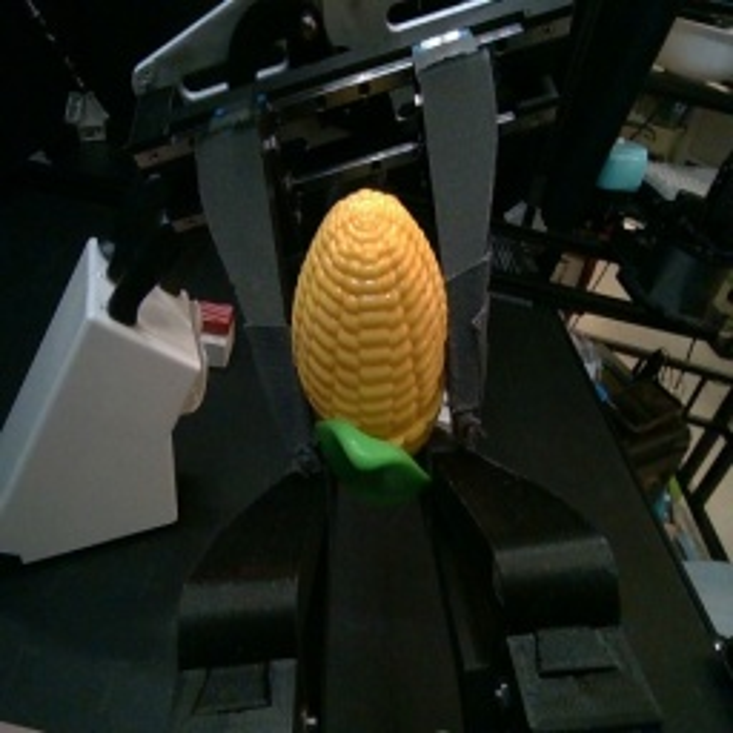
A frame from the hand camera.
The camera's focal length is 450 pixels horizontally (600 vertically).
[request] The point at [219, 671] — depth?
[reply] That's 0.07 meters.
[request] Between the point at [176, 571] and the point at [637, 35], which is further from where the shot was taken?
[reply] The point at [637, 35].
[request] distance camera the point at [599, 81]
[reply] Approximately 0.67 meters.
